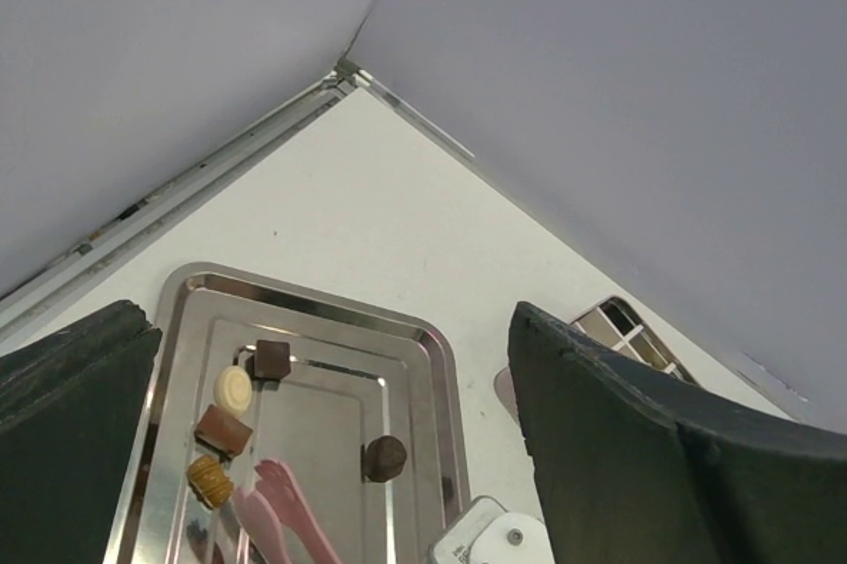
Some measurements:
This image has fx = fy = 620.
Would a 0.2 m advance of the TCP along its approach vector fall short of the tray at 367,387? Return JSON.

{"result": false}

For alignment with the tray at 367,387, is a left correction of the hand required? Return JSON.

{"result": false}

